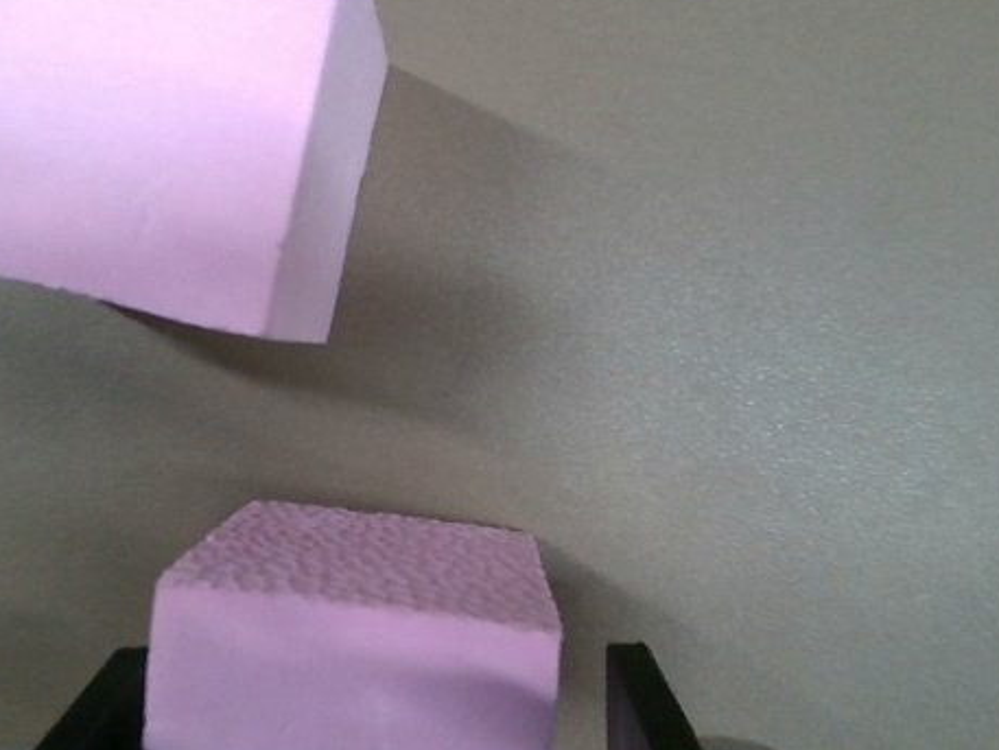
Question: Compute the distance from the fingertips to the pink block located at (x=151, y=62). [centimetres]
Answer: 11.5 centimetres

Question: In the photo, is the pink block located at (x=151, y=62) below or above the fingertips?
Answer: above

